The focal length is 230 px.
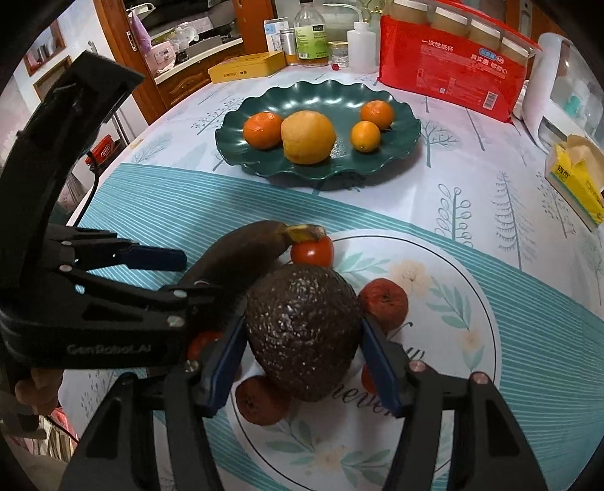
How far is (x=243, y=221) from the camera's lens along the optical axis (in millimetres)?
193

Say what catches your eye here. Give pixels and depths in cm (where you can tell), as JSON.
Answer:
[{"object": "small tomato", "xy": [313, 250], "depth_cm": 14.6}, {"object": "white floral plate", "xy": [444, 343], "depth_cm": 12.8}, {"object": "white appliance", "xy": [562, 87]}, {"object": "yellow box", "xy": [245, 68], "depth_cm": 38.9}, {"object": "dark bumpy avocado", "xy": [304, 331], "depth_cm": 9.7}, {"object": "red package", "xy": [449, 71]}]

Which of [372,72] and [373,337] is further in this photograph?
[372,72]

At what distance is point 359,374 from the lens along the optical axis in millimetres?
128

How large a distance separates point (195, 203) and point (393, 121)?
0.24 meters

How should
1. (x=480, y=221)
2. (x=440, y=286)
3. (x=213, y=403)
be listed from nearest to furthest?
1. (x=213, y=403)
2. (x=440, y=286)
3. (x=480, y=221)

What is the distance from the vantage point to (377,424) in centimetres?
11.1

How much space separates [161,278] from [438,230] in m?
0.24

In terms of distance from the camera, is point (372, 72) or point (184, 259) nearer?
point (184, 259)

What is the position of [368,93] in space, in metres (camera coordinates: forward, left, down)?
(0.259, -0.094, -0.239)

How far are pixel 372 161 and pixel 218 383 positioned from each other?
0.21 m

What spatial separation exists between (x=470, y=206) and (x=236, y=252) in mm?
212

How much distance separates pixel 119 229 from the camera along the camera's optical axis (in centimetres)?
21.8

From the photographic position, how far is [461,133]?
0.769 ft

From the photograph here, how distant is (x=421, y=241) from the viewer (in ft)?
0.54

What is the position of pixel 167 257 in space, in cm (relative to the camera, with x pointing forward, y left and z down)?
(15.7, 10.5, -0.2)

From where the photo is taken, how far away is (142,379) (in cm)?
6.7

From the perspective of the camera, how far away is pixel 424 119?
0.832ft
